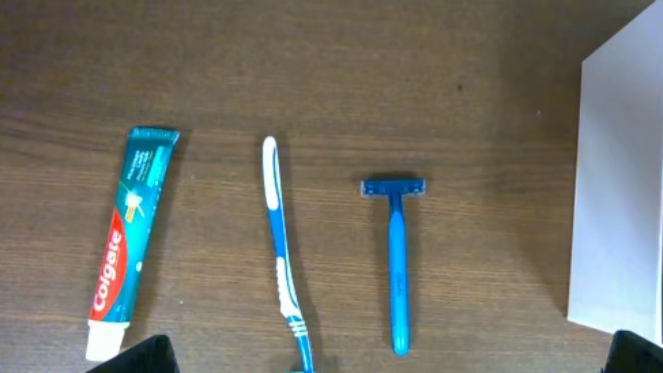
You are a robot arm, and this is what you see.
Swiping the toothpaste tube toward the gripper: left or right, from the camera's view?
Right.
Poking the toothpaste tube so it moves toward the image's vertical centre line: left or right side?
Left.
